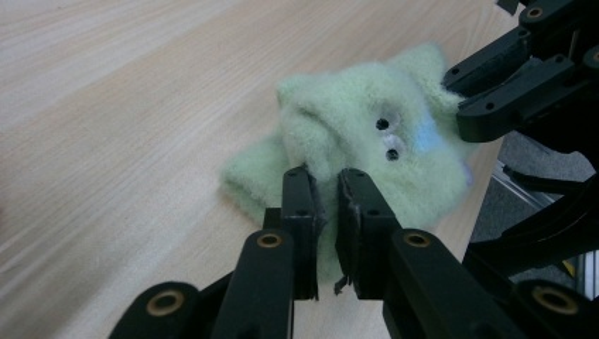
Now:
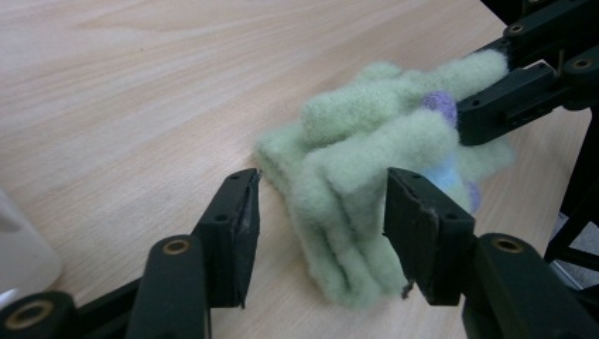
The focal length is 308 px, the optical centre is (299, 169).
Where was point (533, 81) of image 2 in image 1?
moved
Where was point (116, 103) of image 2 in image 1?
[39, 59]
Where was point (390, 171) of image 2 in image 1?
moved
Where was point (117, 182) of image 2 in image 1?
[50, 131]
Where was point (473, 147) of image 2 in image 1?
moved
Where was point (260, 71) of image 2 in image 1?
[190, 17]
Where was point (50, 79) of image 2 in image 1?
out of view
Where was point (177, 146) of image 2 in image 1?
[109, 92]
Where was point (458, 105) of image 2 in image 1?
moved
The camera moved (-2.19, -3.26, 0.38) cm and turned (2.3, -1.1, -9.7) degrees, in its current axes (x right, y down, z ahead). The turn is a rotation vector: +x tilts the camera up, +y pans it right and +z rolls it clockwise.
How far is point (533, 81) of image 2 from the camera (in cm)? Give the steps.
In image 1: it moved, so can't triangulate
Estimated depth ≈ 11.7 cm
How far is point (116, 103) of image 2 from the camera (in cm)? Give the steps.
In image 1: (39, 59)
Lens distortion: small
With the camera's turn undone = (39, 59) rotated by (-2.3, 1.1, 9.7) degrees = (73, 34)
Disparity in y = 34 − 103 = -69 px
Pixels from centre = 34 − 169 = -135 px
Depth = (focal length × move down − pixels from centre × move ahead) / disparity = (308 × (-3.26) − (-135) × 0.38) / (-69) = (-1004.08 − (-51.3)) / (-69) = -952.78 / (-69) = 13.8 cm
